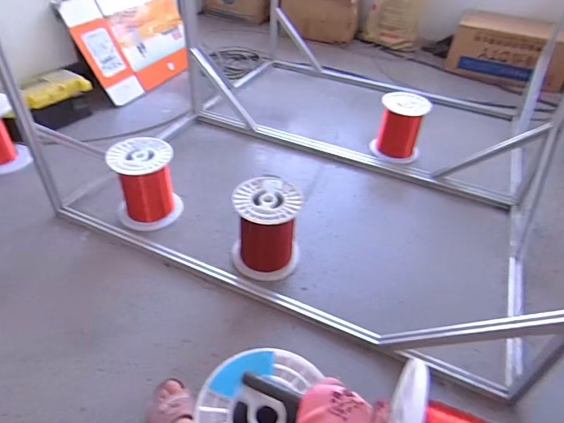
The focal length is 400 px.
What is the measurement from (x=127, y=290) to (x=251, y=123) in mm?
951

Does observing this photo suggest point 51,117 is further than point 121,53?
No

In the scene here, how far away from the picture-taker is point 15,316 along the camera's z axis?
3.527ft

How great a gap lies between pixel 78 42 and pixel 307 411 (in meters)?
1.926

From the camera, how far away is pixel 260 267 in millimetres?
1218

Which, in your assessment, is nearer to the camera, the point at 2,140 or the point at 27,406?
the point at 27,406

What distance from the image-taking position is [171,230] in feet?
4.360

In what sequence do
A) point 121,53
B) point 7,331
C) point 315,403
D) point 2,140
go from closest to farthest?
point 315,403
point 7,331
point 2,140
point 121,53

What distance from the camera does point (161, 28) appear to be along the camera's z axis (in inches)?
86.64

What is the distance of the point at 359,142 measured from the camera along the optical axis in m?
1.769

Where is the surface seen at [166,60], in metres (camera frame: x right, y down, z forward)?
(-0.642, -0.842, 2.246)

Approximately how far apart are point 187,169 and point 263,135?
16.70 inches

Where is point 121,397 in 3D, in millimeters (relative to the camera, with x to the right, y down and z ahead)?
(-370, 428, 927)

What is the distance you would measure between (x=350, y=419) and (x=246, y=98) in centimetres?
179.2

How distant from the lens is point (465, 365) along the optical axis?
1.005 m

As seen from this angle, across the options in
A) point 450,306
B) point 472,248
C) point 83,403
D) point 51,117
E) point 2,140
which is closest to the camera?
point 83,403

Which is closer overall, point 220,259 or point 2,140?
point 220,259

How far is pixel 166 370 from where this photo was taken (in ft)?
3.199

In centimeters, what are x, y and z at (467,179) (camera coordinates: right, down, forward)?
(73.4, -12.7, 159.4)

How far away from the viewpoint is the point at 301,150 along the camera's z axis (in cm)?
173.7

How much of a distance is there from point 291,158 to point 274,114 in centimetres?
35.1

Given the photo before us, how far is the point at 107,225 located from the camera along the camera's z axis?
1325 mm

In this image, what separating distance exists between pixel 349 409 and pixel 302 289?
73.2cm
